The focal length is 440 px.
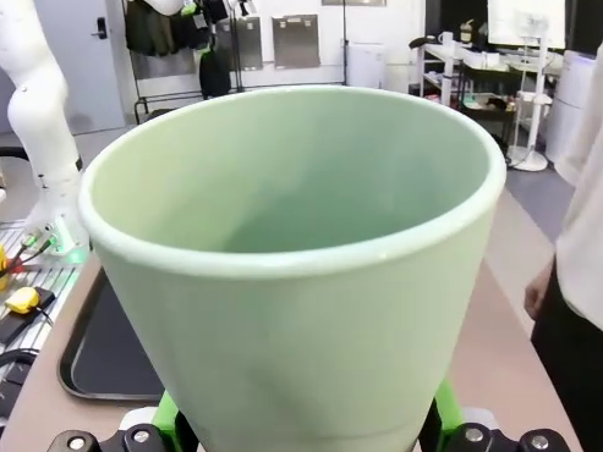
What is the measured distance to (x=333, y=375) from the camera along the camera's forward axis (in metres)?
0.07

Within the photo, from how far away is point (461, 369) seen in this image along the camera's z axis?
433 mm

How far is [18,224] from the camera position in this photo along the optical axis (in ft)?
3.40

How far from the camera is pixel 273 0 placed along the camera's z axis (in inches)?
145.17

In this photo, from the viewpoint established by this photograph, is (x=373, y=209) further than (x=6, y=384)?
No

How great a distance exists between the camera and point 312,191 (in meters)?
0.12

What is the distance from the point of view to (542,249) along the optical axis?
6.914 feet

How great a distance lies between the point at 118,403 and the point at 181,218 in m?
0.39

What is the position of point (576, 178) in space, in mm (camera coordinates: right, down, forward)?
(486, -88, 682)

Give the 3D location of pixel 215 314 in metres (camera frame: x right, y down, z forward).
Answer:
(-0.012, 0.012, 0.060)

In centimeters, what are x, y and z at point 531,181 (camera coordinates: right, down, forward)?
(157.0, -31.7, 276.1)

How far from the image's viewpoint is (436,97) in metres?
3.30

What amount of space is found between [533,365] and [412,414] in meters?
0.43

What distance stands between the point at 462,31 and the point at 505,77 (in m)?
0.77

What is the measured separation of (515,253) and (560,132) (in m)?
1.37

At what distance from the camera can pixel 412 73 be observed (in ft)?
13.30

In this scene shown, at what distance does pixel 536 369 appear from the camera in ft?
1.38

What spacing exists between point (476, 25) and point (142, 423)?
4.03 meters

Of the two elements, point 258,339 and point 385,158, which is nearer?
point 258,339

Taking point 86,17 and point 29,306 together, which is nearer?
point 29,306

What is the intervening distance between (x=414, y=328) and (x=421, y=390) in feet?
0.08

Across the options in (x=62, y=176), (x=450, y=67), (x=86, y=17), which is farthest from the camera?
(x=86, y=17)

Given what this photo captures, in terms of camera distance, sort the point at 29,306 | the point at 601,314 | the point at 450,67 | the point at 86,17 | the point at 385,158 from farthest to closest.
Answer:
the point at 86,17, the point at 450,67, the point at 29,306, the point at 601,314, the point at 385,158
